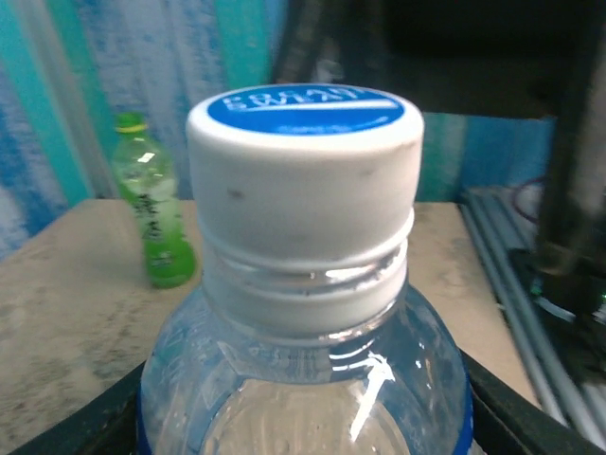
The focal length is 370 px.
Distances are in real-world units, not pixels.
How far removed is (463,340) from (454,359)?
0.355m

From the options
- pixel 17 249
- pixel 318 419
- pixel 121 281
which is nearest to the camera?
pixel 318 419

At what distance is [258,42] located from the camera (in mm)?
593

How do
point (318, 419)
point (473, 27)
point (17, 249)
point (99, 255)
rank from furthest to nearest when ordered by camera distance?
point (17, 249), point (99, 255), point (473, 27), point (318, 419)

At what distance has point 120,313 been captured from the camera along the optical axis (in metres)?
0.451

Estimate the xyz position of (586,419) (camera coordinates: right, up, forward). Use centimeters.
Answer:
(23.6, -16.0, 30.7)

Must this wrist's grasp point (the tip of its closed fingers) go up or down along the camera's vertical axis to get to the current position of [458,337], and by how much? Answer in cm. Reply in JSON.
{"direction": "down", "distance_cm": 8.2}

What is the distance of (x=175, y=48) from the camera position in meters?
0.621

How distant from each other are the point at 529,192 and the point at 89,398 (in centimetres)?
71.0

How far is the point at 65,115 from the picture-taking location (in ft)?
2.270

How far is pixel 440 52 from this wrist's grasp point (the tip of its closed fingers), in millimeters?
99

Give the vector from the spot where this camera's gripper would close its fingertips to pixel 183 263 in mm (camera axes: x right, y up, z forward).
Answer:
(-158, -12, 383)

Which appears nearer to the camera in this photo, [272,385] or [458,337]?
[272,385]

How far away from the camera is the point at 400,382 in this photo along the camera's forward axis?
0.060 m

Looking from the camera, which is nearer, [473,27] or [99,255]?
[473,27]

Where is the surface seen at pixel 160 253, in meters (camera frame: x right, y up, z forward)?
(-0.179, -0.032, 0.457)

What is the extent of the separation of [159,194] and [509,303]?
42.1cm

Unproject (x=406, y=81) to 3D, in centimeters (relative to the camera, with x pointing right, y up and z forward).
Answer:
(3.4, 4.9, 12.4)

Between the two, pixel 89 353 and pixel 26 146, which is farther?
pixel 26 146

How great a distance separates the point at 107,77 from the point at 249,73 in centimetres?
27.1

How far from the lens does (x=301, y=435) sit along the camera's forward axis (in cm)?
5.3

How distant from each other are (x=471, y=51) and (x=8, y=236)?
0.721 meters

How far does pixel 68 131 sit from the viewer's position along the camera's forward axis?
0.706m

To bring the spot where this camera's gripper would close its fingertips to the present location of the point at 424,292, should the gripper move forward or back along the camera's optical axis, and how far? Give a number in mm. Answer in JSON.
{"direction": "forward", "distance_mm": 352}

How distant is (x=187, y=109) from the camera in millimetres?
675

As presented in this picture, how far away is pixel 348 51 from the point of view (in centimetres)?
11.1

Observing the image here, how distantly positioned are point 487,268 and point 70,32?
0.772 meters
